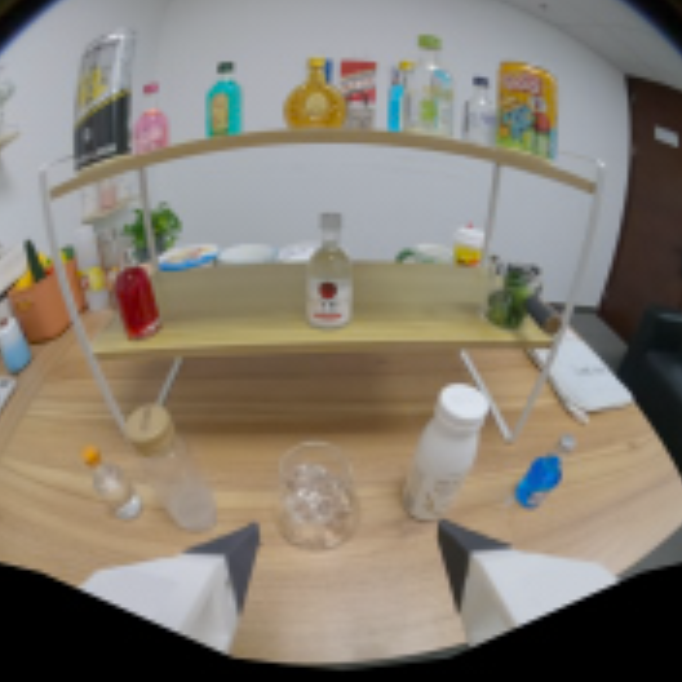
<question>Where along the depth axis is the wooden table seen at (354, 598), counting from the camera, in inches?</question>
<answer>9.2 inches, roughly.</answer>
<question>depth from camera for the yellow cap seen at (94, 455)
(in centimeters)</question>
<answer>Its depth is about 23.8 centimeters.</answer>
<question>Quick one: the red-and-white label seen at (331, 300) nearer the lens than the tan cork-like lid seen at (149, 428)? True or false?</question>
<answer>false</answer>
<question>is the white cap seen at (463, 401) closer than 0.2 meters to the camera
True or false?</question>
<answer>false</answer>
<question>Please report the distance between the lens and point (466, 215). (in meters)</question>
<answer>The camera is 2.015 meters from point (466, 215).</answer>
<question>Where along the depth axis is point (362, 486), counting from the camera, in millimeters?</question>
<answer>341 millimeters.</answer>
